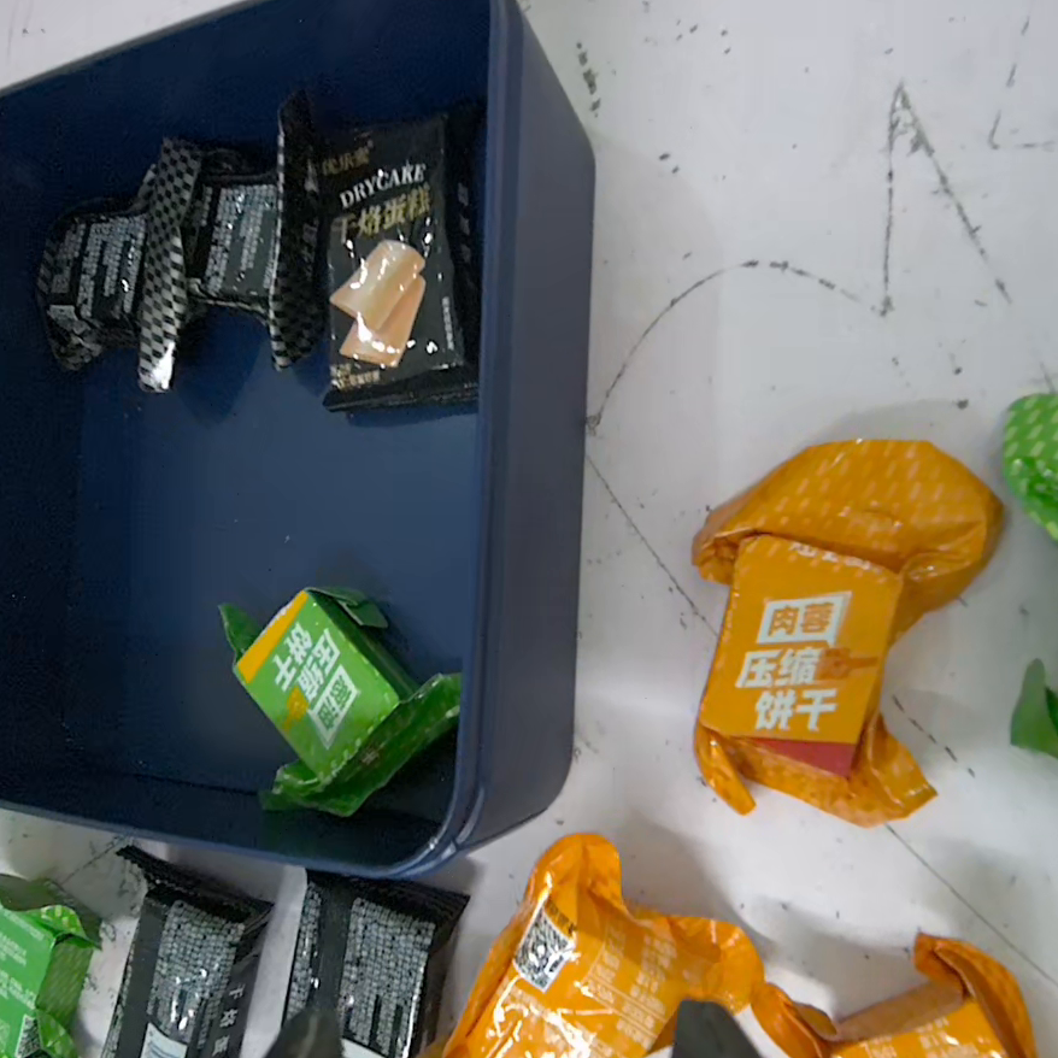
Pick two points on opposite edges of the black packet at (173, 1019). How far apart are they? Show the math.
Actual size ≈ 3.8 cm
Edge pixels: (114, 1007), (242, 1034)
Apparent size = √((242 − 114)² + (1034 − 1007)²) = 131 px
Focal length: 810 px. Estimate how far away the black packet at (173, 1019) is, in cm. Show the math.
Distance = focal length × actual size / apparent size = 810 × 3.8 / 131 = 23.5 cm
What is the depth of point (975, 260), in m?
0.179
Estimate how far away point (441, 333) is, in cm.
21.2
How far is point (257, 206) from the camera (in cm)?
23.6
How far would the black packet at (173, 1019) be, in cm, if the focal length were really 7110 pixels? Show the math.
Distance = focal length × actual size / apparent size = 7110 × 3.8 / 131 = 206.2 cm
